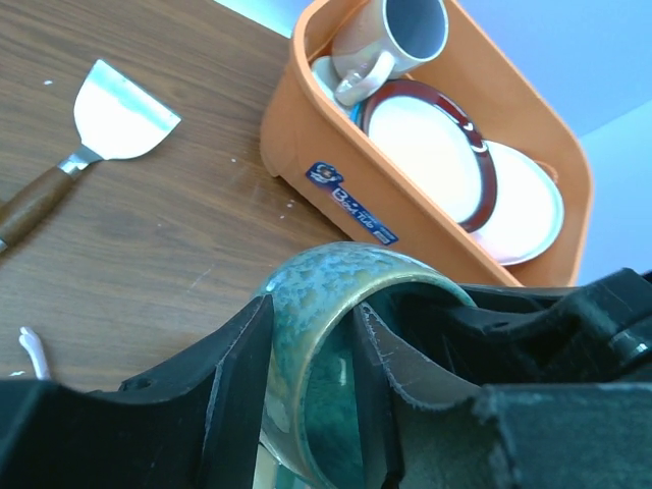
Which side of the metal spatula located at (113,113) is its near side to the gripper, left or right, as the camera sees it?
Right
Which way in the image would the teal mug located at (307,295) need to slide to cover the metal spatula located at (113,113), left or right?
Left
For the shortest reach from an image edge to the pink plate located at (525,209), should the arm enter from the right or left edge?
Right
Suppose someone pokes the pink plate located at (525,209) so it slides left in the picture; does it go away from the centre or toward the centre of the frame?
Toward the centre
